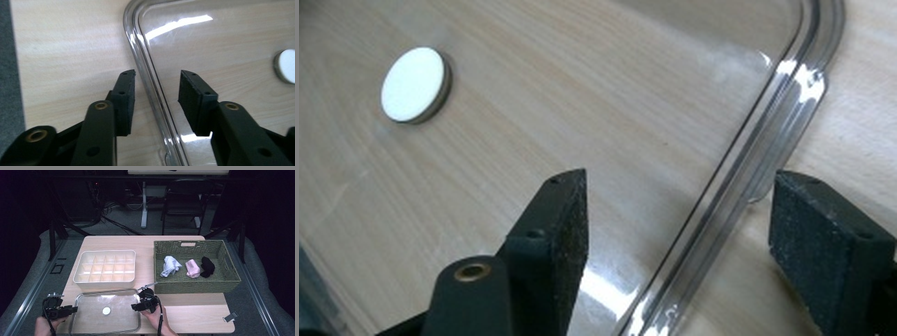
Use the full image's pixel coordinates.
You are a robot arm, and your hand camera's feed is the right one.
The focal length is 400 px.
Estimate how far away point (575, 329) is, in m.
0.126
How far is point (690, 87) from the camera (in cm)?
13.3
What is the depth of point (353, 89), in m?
0.198
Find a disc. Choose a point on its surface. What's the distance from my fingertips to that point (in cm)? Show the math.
Where the fingertips would meet: pixel (676, 199), depth ≈ 11.2 cm
Disc: pixel (415, 85), depth ≈ 17.4 cm
Ahead = object depth − fingertip depth = 17.4 − 11.2 = 6.2 cm
Right of the fingertips ≈ -10.9 cm
Down from the fingertips ≈ -4.6 cm
Distance = √(ahead² + right² + down²) = √(6.2² + (-10.9)² + (-4.6)²) = 13.4 cm
